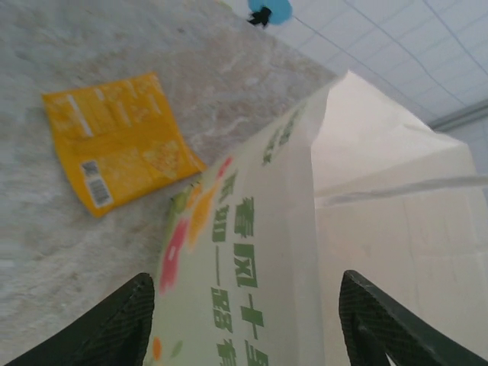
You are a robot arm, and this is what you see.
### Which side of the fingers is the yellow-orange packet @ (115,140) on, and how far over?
13.8 centimetres to the left

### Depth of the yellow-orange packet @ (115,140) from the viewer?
31.6 centimetres

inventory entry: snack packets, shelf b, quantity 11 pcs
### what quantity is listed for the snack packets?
11 pcs

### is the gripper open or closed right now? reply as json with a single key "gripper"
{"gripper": "open"}

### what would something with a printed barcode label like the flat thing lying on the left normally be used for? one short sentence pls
it looks like a small packet, which is normally used to hold and sell a product.

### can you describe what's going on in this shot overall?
a wrist or gripper camera is looking down at a mottled grey-beige surface, with two dark fingertips at the bottom edge. a large whitish sheet or bag with green lettering and some pink and orange print stands up in the middle, and a flat yellow-orange packet lies to its left. something light blue is partly visible at the top.

